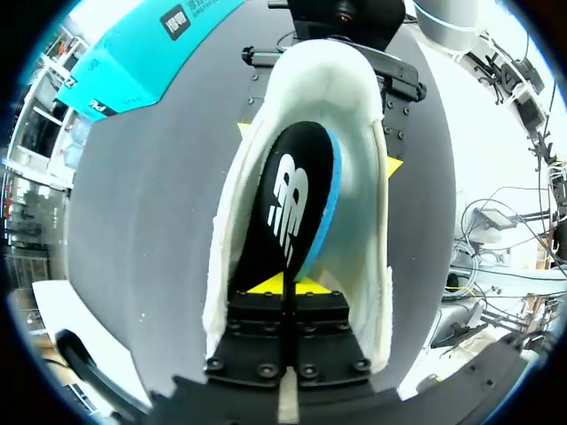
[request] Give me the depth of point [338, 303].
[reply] 7.6 cm
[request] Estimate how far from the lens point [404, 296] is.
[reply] 14.5 cm
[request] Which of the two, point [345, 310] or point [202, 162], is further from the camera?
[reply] Point [202, 162]
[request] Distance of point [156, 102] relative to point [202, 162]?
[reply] 15.6 cm
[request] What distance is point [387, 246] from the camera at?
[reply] 15.3 cm
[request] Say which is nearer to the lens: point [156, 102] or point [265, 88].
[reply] Point [265, 88]
